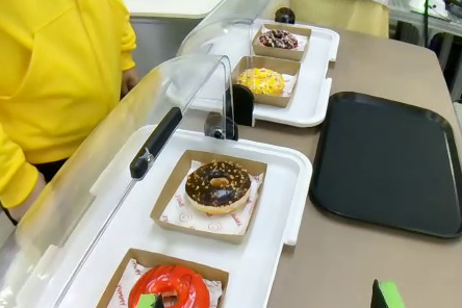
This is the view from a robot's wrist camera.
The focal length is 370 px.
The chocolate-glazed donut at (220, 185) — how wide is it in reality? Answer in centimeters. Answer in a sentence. The width across the chocolate-glazed donut at (220, 185) works out to 8.9 centimeters.
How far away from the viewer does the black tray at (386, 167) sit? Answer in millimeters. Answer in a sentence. Along the camera's viewing axis, the black tray at (386, 167) is 610 millimeters out.
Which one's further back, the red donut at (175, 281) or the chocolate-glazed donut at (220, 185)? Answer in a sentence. As for the red donut at (175, 281) and the chocolate-glazed donut at (220, 185), the farther away is the chocolate-glazed donut.
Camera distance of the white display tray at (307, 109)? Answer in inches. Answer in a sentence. In camera coordinates, the white display tray at (307, 109) has a depth of 27.7 inches.
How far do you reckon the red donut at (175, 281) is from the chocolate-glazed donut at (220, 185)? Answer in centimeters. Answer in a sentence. The chocolate-glazed donut at (220, 185) lies at a distance from the red donut at (175, 281) of about 17.2 centimeters.
